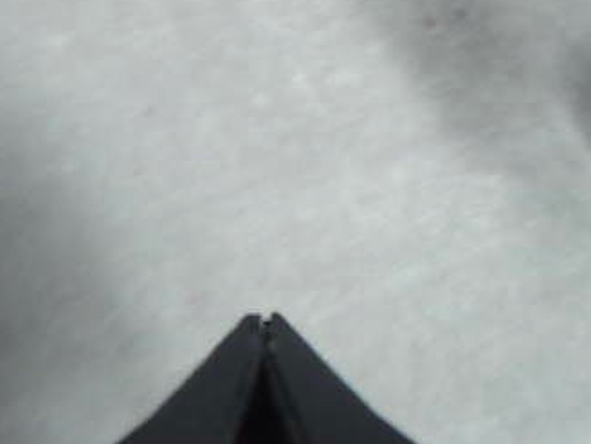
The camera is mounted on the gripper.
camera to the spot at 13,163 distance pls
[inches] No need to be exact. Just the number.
16
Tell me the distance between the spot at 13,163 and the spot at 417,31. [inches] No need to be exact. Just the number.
10
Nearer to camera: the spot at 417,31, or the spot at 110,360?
spot at 110,360
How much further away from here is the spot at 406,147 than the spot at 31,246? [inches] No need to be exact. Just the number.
3
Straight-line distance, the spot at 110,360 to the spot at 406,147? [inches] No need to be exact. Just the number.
8
